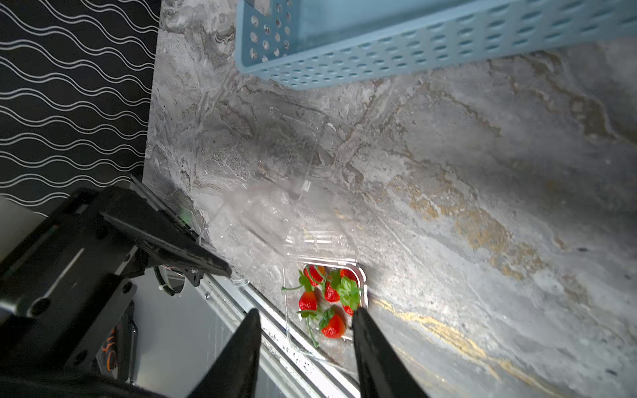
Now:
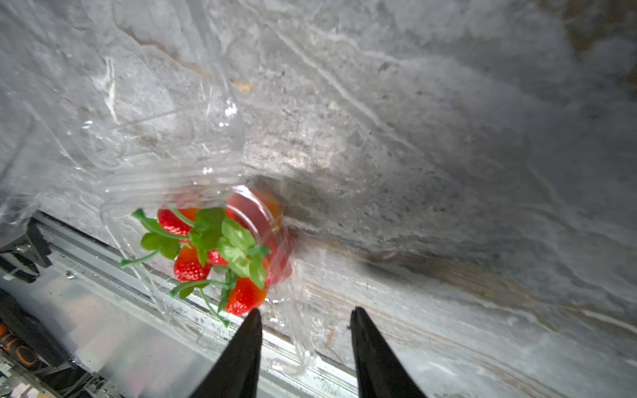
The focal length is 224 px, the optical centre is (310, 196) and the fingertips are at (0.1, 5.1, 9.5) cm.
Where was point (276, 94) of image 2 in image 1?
[372, 233]
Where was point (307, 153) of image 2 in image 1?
[380, 258]
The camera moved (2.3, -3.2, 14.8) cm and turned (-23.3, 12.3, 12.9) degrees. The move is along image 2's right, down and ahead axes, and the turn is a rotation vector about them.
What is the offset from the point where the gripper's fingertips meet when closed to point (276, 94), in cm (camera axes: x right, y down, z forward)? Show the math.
Same point in image 1: (372, 233)
Lens distortion: small
Corrected for the turn = (372, 233) rotated by (23.3, -12.3, -12.9) degrees = (319, 132)
Shift in x = 319 - 276 = 43 px
Pixels from centre = 319 - 310 = 9 px
Depth = (focal length · move right - pixels from centre · move ahead) / shift = (224 · 2.3 - 9 · 14.8) / 43 = (515.2 - 133.2) / 43 = 382 / 43 = 8.9 cm
Right of the camera ≈ -1.3 cm
Down from the camera ≈ -3.8 cm
Offset = (right, down, depth) - fingertips = (-1.3, -3.8, 8.9) - (0.1, 5.1, 9.5) = (-1.4, -8.9, -0.6) cm
Would closing now pinch that exact spot? no
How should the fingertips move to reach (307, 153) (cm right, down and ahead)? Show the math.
Same point in image 1: (380, 258)
Lens distortion: small
Corrected for the turn = (380, 258) rotated by (23.3, -12.3, -12.9) degrees = (330, 154)
Shift in x = 330 - 307 = 23 px
Pixels from centre = 330 - 310 = 20 px
Depth = (focal length · move right - pixels from centre · move ahead) / shift = (224 · 2.3 - 20 · 14.8) / 23 = (515.2 - 296) / 23 = 219.2 / 23 = 9.5 cm
Right of the camera = (x - centre x) · depth / focal length = (307 - 310) · 9.5 / 224 = -0.1 cm
Down from the camera = (y - centre y) · depth / focal length = (153 - 196) · 9.5 / 224 = -1.8 cm
Offset = (right, down, depth) - fingertips = (-0.1, -1.8, 9.5) - (0.1, 5.1, 9.5) = (-0.2, -6.9, 0.0) cm
Would closing now pinch that exact spot? no
